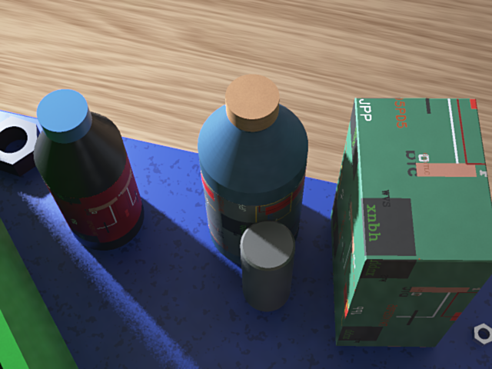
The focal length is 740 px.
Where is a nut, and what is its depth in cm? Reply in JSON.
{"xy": [477, 337], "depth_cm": 50.9}
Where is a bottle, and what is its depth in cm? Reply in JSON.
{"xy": [251, 163], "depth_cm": 42.9}
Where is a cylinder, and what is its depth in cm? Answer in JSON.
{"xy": [267, 264], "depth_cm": 45.5}
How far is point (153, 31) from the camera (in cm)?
143.4
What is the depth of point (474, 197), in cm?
39.0
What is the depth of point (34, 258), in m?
0.548
